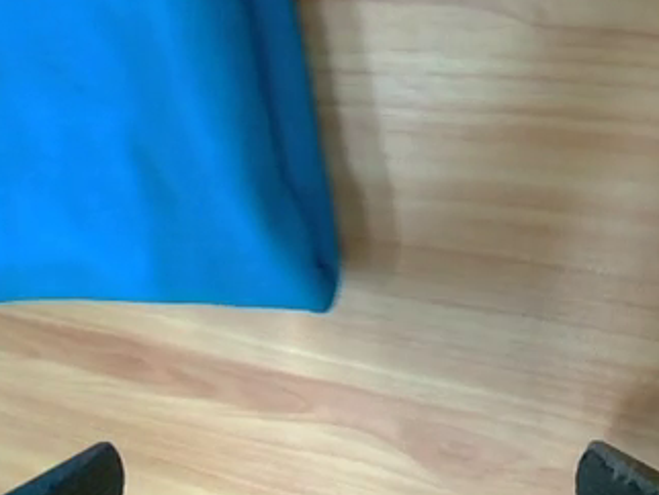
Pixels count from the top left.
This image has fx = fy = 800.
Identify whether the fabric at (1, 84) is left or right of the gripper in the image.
Left.
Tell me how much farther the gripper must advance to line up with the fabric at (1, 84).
6.5 cm.
